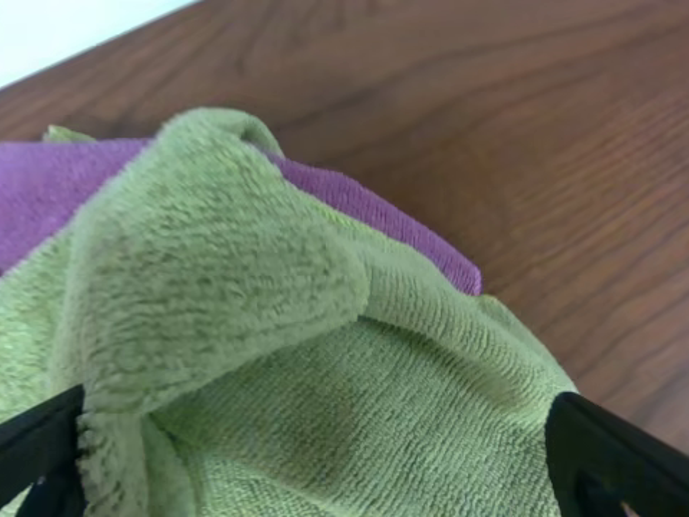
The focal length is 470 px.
In camera coordinates, point (646, 227) has a depth of 22.5 centimeters.
Point (461, 105) and point (132, 412) sit about 21.4 centimeters from each other.
Along the camera's viewing axis, point (461, 105) is 24.3 centimeters out.
From where the picture was taken, point (132, 412) is about 8.9 centimeters away.
The distance from the camera to point (322, 194) comes out to 15.7 centimeters.
Measured point to point, point (563, 171) and point (646, 227) are 4.6 centimeters apart.
